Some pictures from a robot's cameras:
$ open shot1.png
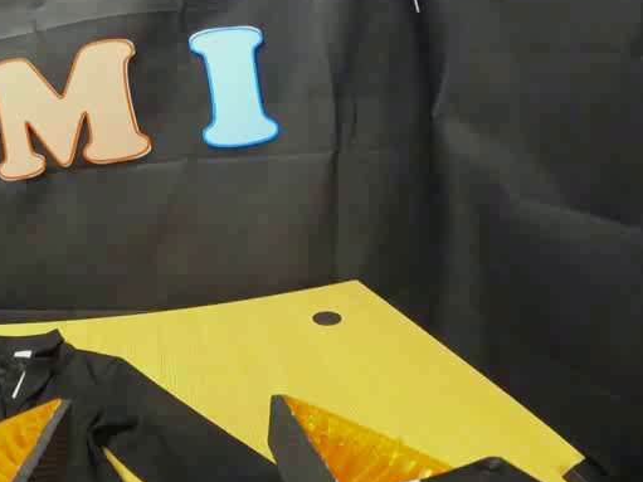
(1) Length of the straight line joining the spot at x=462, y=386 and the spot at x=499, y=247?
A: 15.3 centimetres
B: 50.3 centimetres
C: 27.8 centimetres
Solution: B
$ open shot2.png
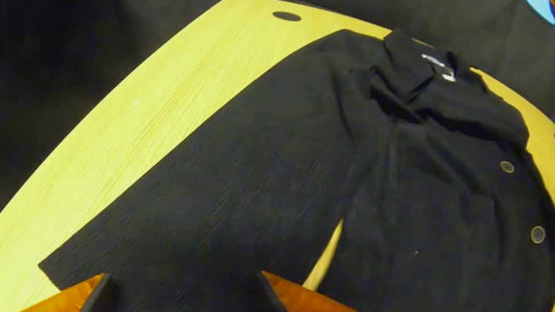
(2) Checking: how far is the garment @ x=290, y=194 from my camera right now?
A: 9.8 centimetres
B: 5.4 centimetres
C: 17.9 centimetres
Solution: C
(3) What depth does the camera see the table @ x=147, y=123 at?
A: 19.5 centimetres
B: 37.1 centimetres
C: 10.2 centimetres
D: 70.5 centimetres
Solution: A
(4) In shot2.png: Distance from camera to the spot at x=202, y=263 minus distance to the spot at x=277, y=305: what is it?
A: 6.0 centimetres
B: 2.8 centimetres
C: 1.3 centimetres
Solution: B
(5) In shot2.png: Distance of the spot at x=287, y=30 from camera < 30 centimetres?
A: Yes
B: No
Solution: B
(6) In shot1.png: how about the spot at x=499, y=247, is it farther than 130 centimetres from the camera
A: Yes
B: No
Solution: B
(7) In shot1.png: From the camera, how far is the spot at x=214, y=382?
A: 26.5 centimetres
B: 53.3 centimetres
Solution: B
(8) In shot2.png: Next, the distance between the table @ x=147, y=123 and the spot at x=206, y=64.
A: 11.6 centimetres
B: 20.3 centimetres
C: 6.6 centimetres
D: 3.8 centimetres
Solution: A
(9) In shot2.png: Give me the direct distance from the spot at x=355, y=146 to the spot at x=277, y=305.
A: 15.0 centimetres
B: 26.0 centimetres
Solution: A
